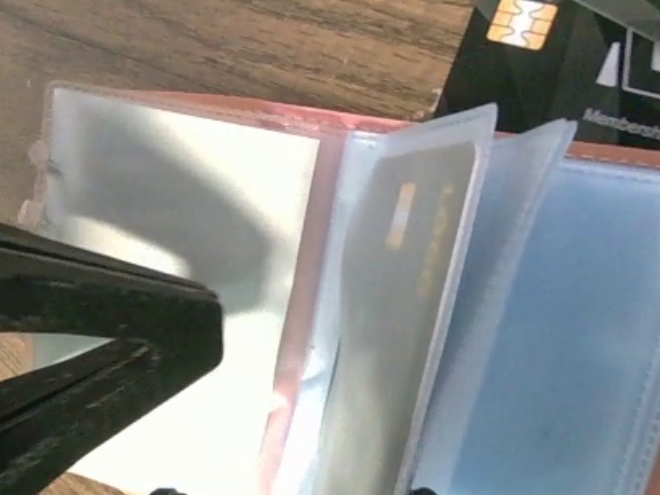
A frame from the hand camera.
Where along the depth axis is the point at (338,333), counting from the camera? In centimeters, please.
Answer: Roughly 13.2 cm
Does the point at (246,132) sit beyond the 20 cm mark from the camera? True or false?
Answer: False
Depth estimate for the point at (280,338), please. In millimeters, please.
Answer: Roughly 139 mm
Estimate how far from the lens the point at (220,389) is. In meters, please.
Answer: Roughly 0.144 m
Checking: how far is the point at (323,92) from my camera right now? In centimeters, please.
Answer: Roughly 14.7 cm
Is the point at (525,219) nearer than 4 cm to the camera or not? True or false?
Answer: False
